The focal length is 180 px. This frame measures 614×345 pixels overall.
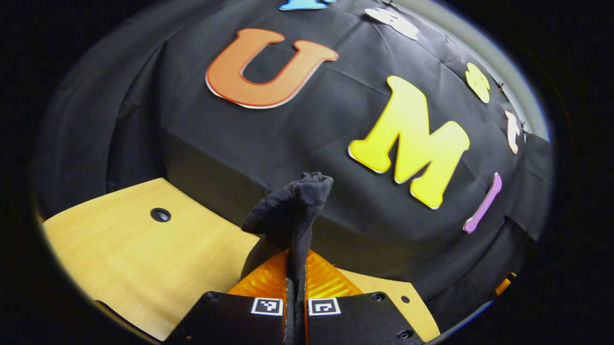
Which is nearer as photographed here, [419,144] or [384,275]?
[419,144]

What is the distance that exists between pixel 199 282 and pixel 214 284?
2.8cm

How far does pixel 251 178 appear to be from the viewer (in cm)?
37.3

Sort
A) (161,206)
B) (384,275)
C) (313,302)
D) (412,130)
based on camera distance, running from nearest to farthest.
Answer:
(313,302) < (161,206) < (412,130) < (384,275)

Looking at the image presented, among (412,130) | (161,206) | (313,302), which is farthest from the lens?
(412,130)

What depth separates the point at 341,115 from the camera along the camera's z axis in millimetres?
365

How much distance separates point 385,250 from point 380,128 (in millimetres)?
404

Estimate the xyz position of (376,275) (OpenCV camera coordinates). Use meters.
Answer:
(0.259, 0.423, 0.496)

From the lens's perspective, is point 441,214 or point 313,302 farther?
point 441,214

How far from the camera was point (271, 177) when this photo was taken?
0.378 m

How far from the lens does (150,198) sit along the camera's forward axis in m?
0.292

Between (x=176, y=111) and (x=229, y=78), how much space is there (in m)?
0.165

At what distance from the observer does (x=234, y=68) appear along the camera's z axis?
1.074 feet

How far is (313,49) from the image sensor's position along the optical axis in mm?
331

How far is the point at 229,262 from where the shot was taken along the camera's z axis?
0.284m

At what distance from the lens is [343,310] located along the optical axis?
51mm

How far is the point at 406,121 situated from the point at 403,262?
0.536 metres

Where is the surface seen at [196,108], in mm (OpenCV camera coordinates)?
(-261, -179, 334)

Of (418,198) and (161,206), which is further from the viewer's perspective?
(418,198)

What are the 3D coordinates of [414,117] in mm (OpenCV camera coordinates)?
(278, -164, 370)

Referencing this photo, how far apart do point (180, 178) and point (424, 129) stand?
0.676m

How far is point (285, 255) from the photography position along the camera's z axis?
0.114m

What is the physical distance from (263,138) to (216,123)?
12.2cm
